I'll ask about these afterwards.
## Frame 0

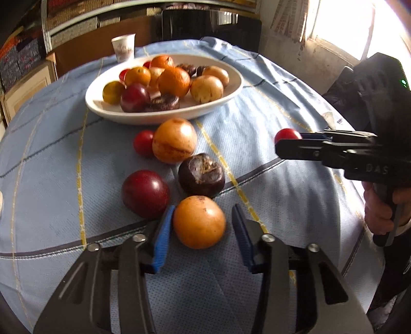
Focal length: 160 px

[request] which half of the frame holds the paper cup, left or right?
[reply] Left.
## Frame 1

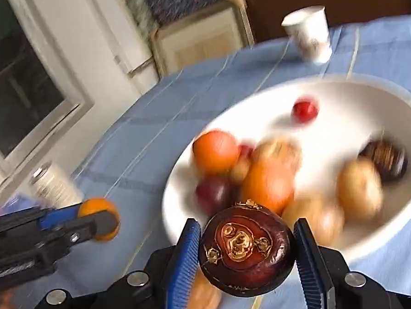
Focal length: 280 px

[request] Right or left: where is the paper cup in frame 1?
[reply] Right.
